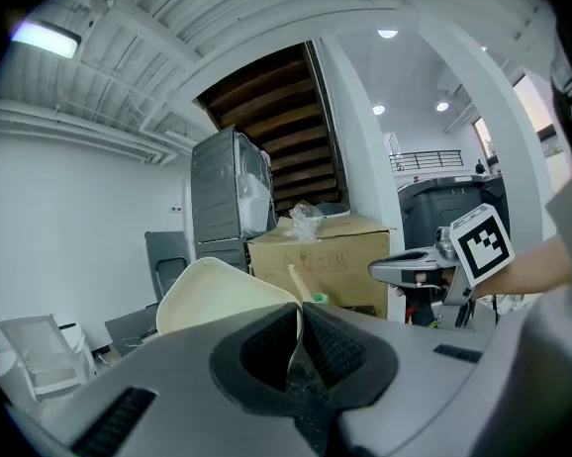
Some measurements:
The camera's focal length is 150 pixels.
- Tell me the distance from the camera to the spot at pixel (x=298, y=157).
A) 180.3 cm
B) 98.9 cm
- A)
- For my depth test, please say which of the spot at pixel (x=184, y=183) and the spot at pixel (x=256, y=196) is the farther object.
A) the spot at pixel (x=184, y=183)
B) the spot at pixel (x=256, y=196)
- A)
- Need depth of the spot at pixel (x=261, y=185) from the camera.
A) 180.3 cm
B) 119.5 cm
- B)
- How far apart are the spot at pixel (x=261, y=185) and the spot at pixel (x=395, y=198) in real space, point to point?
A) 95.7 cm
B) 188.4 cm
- A)
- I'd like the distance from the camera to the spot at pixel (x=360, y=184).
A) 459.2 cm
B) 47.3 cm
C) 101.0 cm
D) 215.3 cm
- C)
